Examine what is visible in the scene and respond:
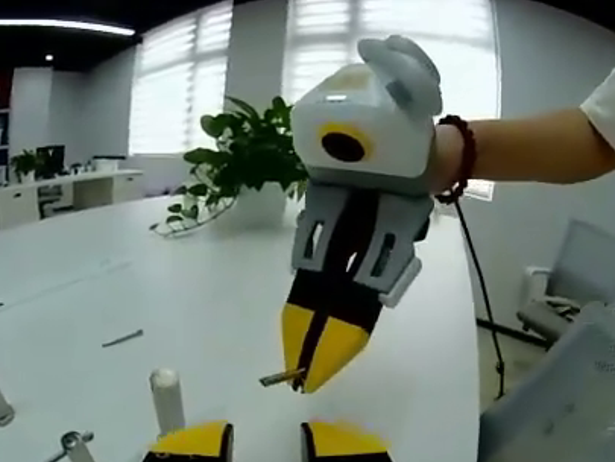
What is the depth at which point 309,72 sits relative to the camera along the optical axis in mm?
2491

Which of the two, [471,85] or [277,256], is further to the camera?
[471,85]

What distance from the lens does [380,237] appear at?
178mm

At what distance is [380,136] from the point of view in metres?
0.144

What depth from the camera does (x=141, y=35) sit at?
3.406 m

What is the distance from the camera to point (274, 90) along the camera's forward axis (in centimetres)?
261.9

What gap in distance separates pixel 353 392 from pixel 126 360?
0.738ft

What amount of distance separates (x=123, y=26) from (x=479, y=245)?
4489 millimetres

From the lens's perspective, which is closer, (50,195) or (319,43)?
(319,43)

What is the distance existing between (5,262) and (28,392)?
18.19 inches

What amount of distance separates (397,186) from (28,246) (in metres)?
0.786

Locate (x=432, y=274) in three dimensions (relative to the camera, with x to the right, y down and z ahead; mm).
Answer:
(274, 85, 662)

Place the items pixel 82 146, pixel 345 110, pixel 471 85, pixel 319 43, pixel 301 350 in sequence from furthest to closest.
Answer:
pixel 82 146, pixel 319 43, pixel 471 85, pixel 301 350, pixel 345 110

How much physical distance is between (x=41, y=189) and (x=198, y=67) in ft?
8.417

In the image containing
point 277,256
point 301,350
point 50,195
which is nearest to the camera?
point 301,350

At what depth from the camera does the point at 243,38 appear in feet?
8.731

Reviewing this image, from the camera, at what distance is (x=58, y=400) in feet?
0.601

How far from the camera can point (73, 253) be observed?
53.1 cm

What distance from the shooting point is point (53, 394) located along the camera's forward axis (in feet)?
0.615

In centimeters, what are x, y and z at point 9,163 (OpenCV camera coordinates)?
(-424.8, -125.5, 313.8)

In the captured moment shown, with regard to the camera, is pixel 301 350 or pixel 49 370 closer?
pixel 301 350

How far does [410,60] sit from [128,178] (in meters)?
3.363

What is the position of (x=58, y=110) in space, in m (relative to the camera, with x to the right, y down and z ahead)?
(-3.828, -2.169, 3.759)
